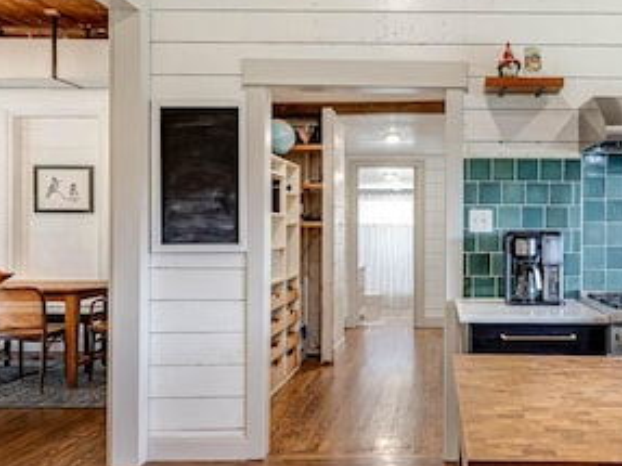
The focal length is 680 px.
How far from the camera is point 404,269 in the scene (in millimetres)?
9818

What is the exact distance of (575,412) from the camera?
1.19m

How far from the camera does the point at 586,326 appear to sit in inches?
107

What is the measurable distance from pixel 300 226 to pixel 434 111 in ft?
5.47

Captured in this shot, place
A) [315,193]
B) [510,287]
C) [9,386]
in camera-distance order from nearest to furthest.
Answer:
[510,287], [9,386], [315,193]

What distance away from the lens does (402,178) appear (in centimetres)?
969

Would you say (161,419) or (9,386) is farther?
(9,386)

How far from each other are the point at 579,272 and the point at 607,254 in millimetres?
170

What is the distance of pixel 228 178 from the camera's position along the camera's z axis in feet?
11.8

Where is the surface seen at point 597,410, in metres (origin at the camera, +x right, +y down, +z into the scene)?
(0.53, 0.33, 1.20)

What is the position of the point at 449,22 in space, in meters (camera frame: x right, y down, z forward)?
(0.72, -1.09, 3.42)

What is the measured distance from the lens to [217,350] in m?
3.67

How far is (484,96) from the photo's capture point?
3406mm

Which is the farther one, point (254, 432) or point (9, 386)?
point (9, 386)

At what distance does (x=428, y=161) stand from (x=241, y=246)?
17.3ft

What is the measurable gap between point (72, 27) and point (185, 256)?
11.3ft

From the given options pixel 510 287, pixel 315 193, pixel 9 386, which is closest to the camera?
pixel 510 287

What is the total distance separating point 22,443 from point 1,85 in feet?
12.0

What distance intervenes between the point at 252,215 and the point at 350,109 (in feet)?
9.67

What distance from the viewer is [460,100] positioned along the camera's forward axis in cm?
342

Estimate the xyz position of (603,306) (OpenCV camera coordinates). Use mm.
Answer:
(1311, 333, 2868)

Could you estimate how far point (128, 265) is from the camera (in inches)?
142

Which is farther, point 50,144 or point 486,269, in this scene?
point 50,144
